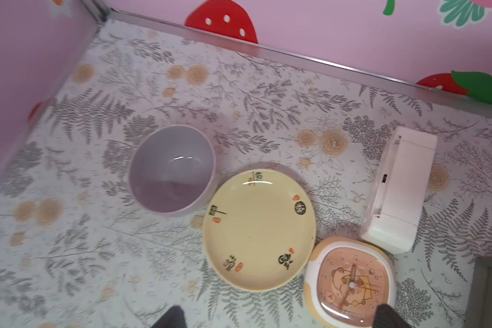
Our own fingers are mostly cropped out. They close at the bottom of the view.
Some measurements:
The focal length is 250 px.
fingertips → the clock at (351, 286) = 21.3 cm
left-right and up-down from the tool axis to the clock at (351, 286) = 8.0 cm right, then 13.8 cm down
